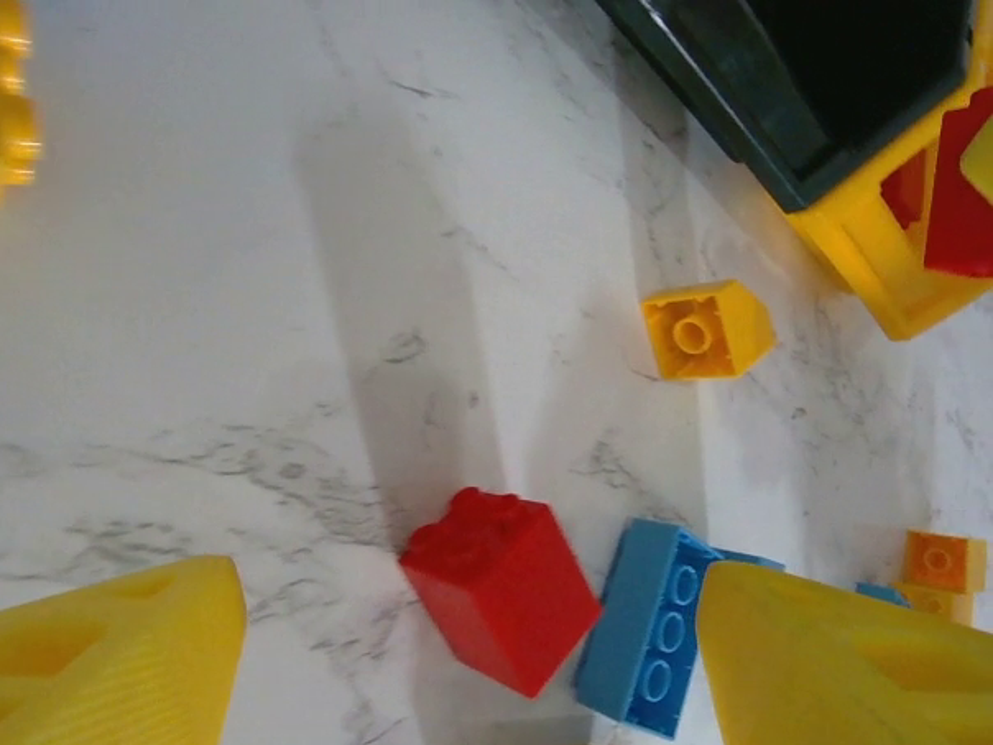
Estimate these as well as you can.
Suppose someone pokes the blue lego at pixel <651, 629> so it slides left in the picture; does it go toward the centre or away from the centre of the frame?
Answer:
toward the centre
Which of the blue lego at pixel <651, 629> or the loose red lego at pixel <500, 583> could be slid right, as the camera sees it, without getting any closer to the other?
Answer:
the blue lego
